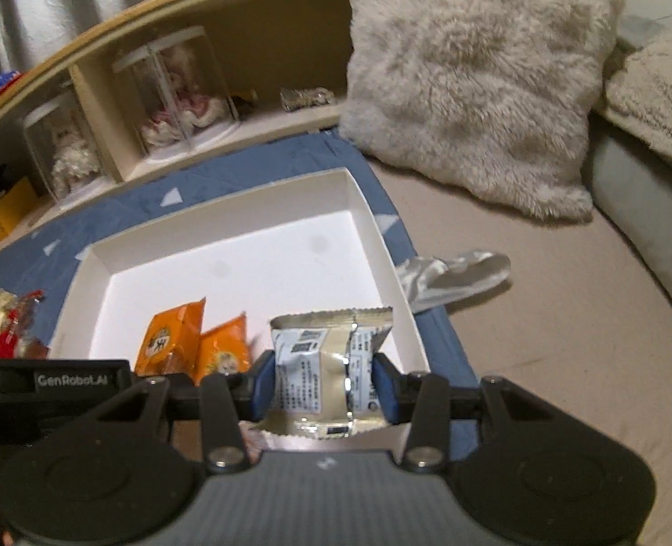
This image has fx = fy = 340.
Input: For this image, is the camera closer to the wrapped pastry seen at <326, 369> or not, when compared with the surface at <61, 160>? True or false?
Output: true
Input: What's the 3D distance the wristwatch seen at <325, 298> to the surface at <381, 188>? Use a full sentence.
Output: I can't find the wristwatch in this picture.
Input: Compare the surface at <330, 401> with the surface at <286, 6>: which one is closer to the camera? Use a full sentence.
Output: Of the surface at <286, 6> and the surface at <330, 401>, the one nearer the lens is the surface at <330, 401>.
